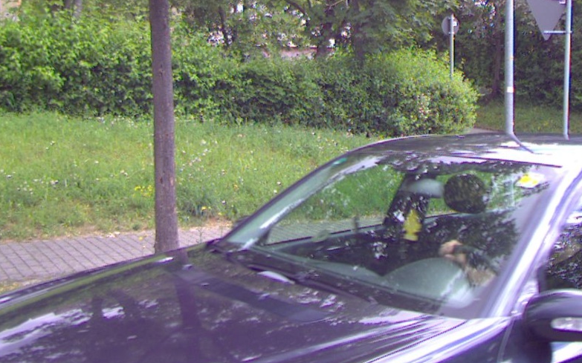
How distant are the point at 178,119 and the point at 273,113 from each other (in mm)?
2151

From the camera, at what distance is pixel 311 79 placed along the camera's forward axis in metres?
13.3

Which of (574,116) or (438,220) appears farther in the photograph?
(574,116)

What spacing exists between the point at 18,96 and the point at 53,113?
868mm

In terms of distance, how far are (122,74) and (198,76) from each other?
1.33 metres

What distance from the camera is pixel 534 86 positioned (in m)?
25.4

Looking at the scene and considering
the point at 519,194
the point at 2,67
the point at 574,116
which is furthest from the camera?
the point at 574,116

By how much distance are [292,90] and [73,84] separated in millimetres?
3995

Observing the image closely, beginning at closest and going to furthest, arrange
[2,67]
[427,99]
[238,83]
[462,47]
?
[2,67]
[238,83]
[427,99]
[462,47]

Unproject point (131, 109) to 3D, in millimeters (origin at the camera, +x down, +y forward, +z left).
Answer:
(-1123, 11665, 2558)

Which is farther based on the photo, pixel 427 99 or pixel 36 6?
pixel 427 99

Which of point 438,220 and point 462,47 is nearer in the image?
point 438,220

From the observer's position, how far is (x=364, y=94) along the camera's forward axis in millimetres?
14203

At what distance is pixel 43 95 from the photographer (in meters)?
10.9

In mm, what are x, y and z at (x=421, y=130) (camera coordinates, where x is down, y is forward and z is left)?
(-1043, 15275, -2740)

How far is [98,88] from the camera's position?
11.4 meters

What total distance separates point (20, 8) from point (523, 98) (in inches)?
763

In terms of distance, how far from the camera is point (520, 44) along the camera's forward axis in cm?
2599

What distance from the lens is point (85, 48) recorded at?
432 inches

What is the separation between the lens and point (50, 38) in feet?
35.0

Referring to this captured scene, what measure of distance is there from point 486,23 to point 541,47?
2485 millimetres

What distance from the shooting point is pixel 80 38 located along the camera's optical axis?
1092cm

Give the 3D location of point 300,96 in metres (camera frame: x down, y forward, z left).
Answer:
(-1.53, 13.41, -0.18)
